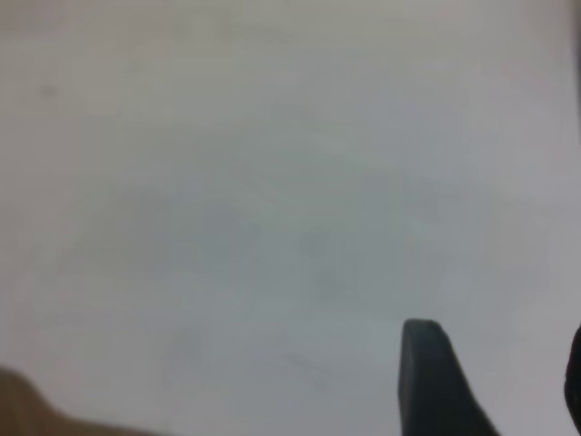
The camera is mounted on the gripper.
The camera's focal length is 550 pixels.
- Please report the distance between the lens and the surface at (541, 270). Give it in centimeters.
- ~47.0 cm.
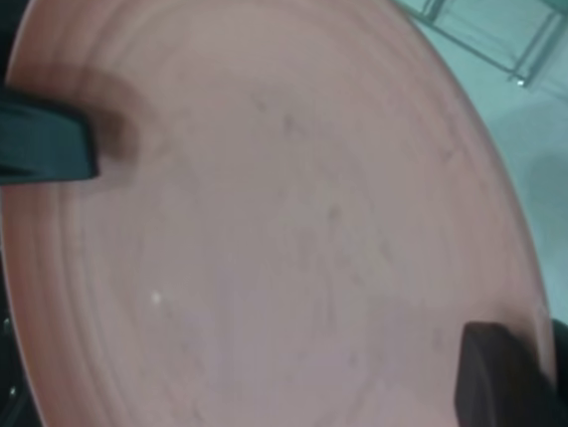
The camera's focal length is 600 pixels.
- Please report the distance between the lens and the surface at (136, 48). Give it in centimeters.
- ~17.8 cm.
